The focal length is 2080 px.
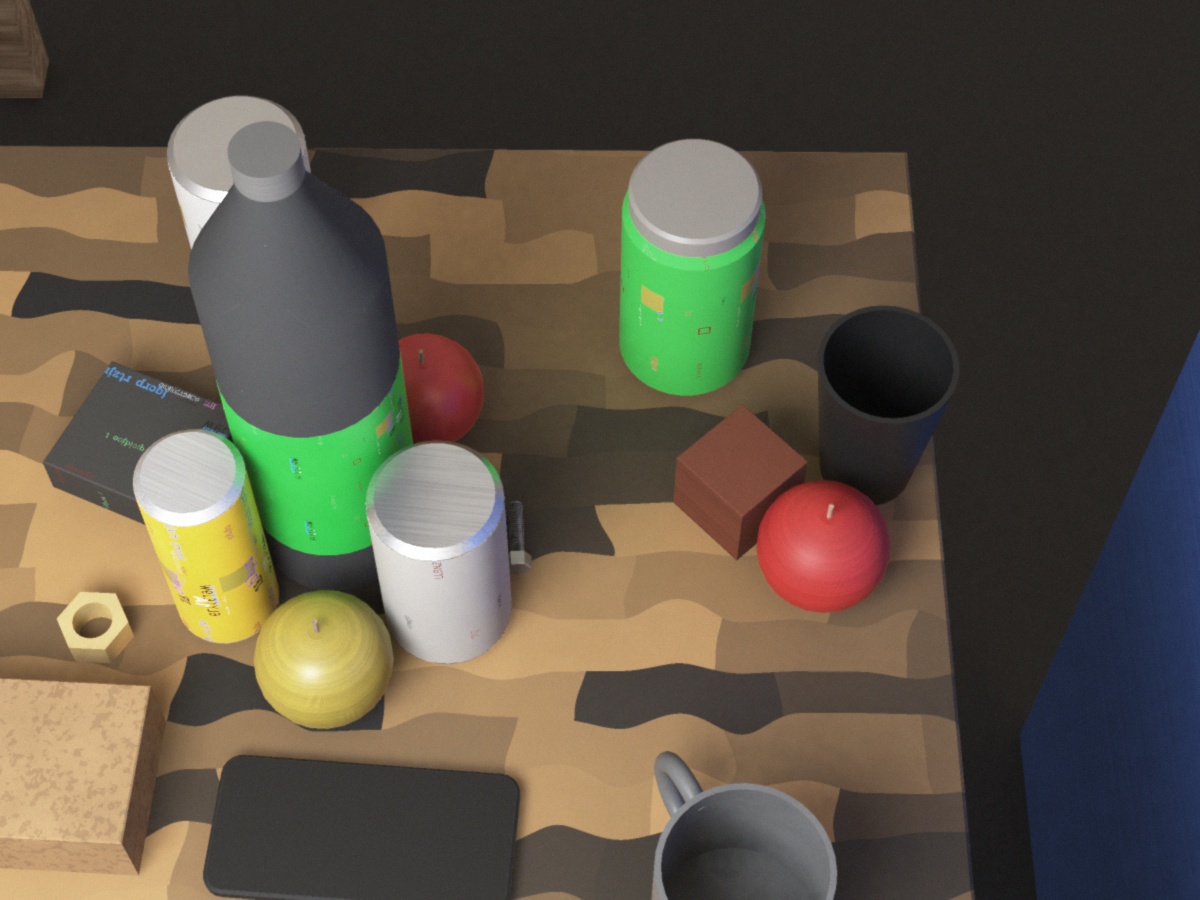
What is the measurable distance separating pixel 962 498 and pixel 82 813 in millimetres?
1344

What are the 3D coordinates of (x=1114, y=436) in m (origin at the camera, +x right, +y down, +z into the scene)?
(0.547, -0.014, 2.212)

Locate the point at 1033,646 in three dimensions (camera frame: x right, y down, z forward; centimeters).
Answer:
(43.4, 19.7, 208.4)

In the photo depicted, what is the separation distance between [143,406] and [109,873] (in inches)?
10.05

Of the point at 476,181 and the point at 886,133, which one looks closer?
the point at 476,181

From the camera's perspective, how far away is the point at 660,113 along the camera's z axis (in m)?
2.439

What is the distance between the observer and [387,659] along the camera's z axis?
1034 millimetres

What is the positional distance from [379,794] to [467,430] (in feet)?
0.683

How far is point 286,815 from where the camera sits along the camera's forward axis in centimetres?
102.7

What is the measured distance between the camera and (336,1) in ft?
8.292

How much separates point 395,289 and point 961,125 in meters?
1.374

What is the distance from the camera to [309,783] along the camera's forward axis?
1035 millimetres

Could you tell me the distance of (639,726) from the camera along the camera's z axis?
3.481 ft

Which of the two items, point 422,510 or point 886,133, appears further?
point 886,133

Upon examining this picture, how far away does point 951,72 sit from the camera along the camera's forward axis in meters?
2.474

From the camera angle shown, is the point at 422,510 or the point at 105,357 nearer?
the point at 422,510

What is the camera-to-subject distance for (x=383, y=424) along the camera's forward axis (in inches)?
39.07
